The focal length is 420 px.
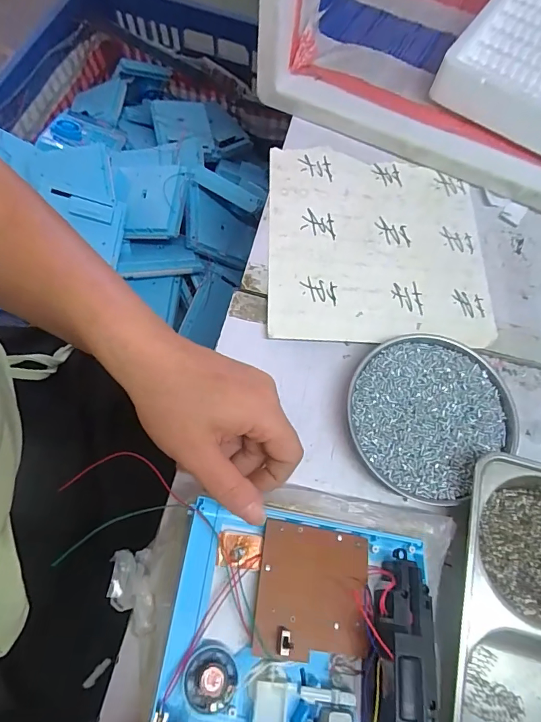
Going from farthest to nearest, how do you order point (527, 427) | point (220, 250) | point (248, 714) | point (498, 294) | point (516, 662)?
point (220, 250), point (498, 294), point (527, 427), point (516, 662), point (248, 714)

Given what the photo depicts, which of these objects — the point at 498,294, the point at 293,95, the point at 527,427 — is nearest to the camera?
the point at 527,427

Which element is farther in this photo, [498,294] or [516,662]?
[498,294]

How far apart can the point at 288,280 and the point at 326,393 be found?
110 mm

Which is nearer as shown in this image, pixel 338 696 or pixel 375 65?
pixel 338 696

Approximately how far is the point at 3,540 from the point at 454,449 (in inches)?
13.85

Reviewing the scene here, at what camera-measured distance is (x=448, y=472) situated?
32.6cm

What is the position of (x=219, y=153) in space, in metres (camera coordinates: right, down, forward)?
(-0.121, -0.490, 0.993)

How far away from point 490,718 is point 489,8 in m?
0.644

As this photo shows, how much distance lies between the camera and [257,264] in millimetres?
391

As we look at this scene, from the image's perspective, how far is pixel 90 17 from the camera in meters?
0.935

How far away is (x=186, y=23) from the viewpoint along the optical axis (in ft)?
3.008

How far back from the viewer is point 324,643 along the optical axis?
24.5 cm

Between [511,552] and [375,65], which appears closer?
[511,552]

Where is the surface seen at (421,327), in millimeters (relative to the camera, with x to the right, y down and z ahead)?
(138, -31, 381)

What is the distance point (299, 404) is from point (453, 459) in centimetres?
13.0

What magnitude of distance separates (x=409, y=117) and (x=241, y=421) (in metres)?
0.385

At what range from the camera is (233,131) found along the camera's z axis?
41.39 inches

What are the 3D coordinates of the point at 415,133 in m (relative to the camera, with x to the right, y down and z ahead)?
(0.152, -0.237, 0.439)

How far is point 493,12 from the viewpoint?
44.9cm

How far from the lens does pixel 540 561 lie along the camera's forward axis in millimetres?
304

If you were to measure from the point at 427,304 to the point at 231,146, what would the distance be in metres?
0.819

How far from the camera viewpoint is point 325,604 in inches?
10.08
